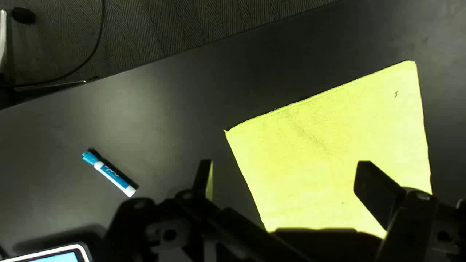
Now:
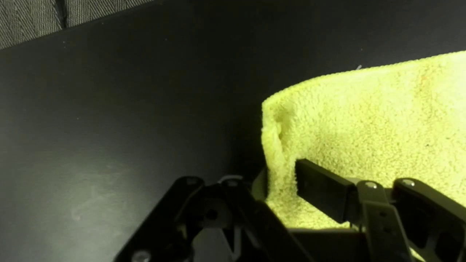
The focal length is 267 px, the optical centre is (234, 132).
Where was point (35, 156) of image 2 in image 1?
[161, 98]
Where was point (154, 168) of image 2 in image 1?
[205, 103]
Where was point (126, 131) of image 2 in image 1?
[194, 90]
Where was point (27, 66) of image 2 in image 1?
[155, 65]
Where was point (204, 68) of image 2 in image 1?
[222, 67]
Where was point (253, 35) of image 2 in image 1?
[240, 55]
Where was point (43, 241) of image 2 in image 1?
[167, 127]
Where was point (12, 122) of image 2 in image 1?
[152, 86]
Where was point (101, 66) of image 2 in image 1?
[183, 66]
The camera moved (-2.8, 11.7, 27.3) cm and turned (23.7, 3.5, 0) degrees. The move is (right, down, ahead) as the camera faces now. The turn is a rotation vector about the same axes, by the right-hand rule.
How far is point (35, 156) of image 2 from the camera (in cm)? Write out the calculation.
Same point in image 1: (161, 98)
Lens distortion: small
Corrected for the turn = (161, 98) rotated by (-23.7, -3.5, 0) degrees = (140, 211)
Disparity in x = 140 - 35 = 105 px
Pixels from centre = 140 - 234 = -94 px
Depth = (focal length × move right - pixels from centre × move ahead) / disparity = (267 × (-2.8) - (-94) × 27.3) / 105 = (-747.6 - (-2566.2)) / 105 = 1818.6 / 105 = 17.3 cm
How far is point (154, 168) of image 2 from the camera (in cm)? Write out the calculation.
Same point in image 1: (205, 103)
Lens distortion: small
Corrected for the turn = (205, 103) rotated by (-23.7, -3.5, 0) degrees = (187, 216)
Disparity in y = 216 - 168 = 48 px
Pixels from centre = 216 - 132 = 84 px
Depth = (focal length × move down - pixels from centre × move ahead) / disparity = (267 × 11.7 - 84 × 27.3) / 48 = (3123.9 - 2293.2) / 48 = 830.7 / 48 = 17.3 cm
